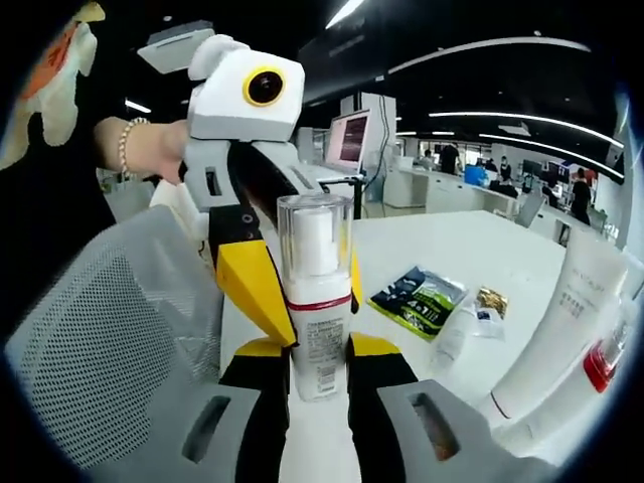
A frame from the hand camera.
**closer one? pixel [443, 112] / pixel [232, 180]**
pixel [232, 180]

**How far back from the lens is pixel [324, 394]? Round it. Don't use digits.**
four inches

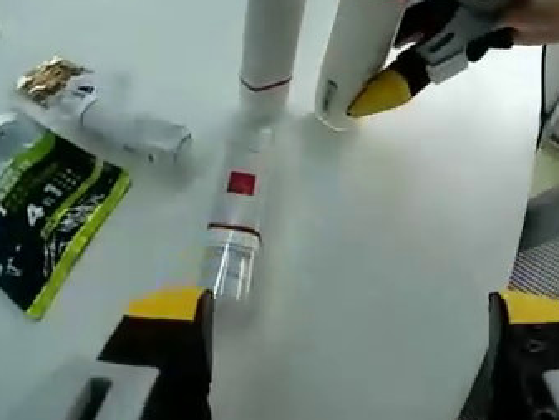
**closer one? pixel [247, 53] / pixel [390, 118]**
pixel [247, 53]

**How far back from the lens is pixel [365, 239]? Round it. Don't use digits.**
nine inches

